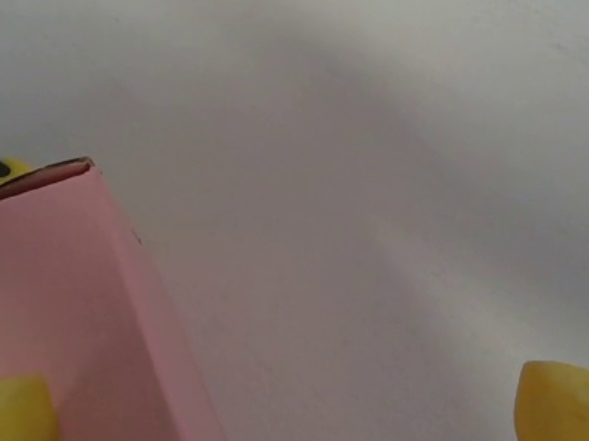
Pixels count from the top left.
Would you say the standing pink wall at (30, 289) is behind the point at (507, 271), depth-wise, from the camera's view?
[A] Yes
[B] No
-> B
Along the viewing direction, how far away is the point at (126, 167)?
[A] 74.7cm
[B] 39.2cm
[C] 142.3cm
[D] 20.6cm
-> D
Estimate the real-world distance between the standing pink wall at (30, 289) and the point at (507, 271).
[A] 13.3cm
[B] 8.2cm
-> A
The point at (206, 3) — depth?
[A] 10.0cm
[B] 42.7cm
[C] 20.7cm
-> C
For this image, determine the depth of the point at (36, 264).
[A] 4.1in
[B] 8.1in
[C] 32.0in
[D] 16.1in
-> A
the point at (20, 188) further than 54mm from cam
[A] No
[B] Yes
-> B
